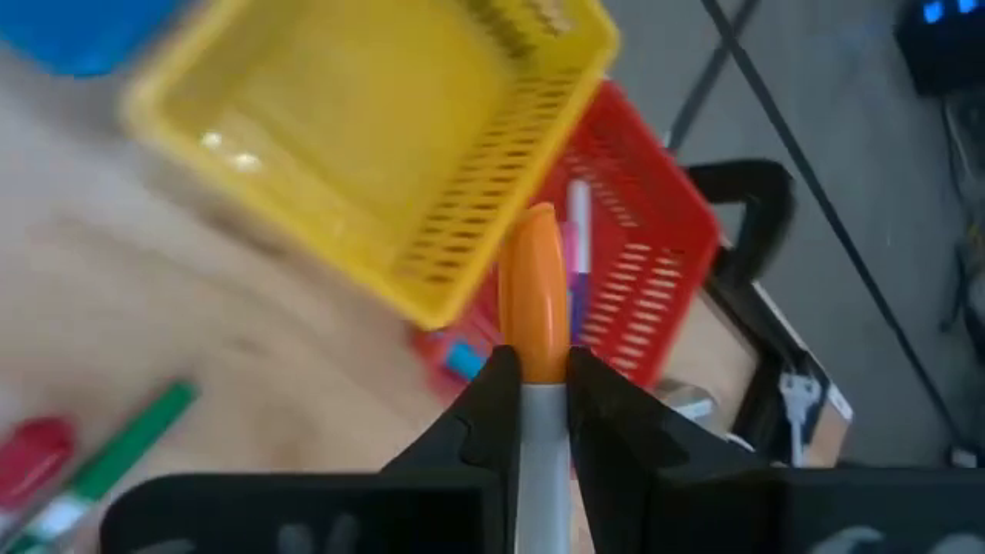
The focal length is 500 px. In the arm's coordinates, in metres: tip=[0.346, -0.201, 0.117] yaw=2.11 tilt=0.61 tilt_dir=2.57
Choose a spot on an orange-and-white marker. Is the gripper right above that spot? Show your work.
Orange-and-white marker: at (534, 330)
Going straight down, the gripper lands at: (411, 313)
Error right in the image: about -0.007 m (as if seen from straight overhead; perspective puts the point's pixel right of the landing spot)
Error up in the image: about 0.009 m (as if seen from straight overhead; perspective puts the point's pixel below the landing spot)
Image right, in the arm's axes = (cos(yaw), sin(yaw)) = (cos(2.11), sin(2.11)) = (-0.513, 0.858)
Image up, in the arm's axes = (-sin(yaw), cos(yaw)) = (-0.858, -0.513)
Move = error right * image right + error up * image up = -0.007 * (-0.513, 0.858) + 0.009 * (-0.858, -0.513) = (-0.004, -0.011) m
Target = tip + move = (0.346, -0.201) + (-0.004, -0.011) = (0.342, -0.212) m
Length of the move = sqrt((-0.004)^2 + (-0.011)^2) = 0.012 m
Lined up (within 0.02 m)? 0.012 < 0.02, so yes
